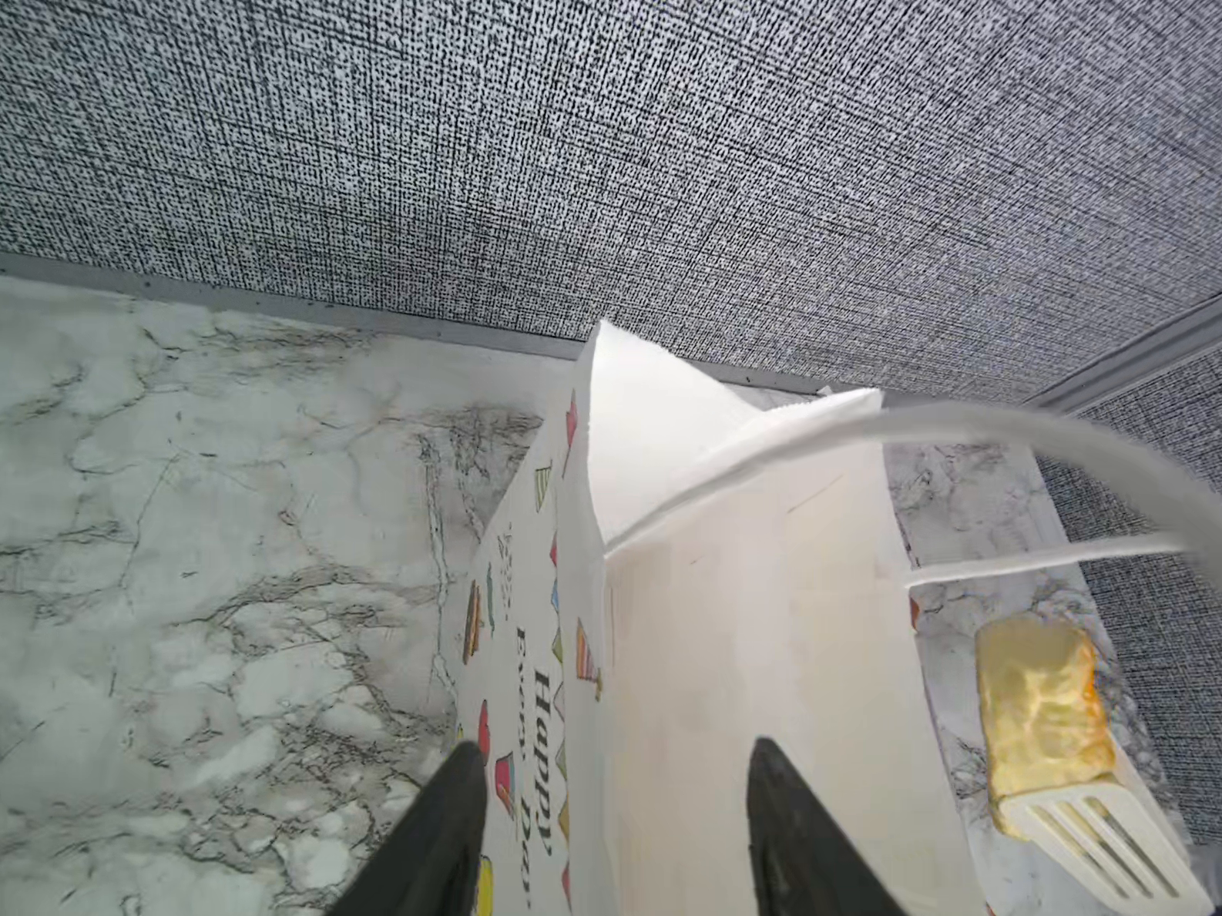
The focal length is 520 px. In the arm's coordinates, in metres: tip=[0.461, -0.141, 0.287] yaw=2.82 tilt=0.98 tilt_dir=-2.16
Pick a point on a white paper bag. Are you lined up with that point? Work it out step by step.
White paper bag: at (563, 676)
Spot straight below the gripper: (506, 764)
Error right in the picture: about 0.003 m
Error up in the picture: about 0.021 m
Picture right, in the arm's axes = (cos(yaw), sin(yaw)) = (cos(2.82), sin(2.82)) = (-0.949, 0.316)
Picture up, in the arm's axes = (-sin(yaw), cos(yaw)) = (-0.316, -0.949)
Move = error right * picture right + error up * picture up = 0.003 * (-0.949, 0.316) + 0.021 * (-0.316, -0.949) = (-0.009, -0.019) m
Goal = tip + move = (0.461, -0.141) + (-0.009, -0.019) = (0.452, -0.160) m
Length of the move = sqrt((-0.009)^2 + (-0.019)^2) = 0.021 m
Lined up (within 0.02 m)? 0.021 >= 0.02, so no
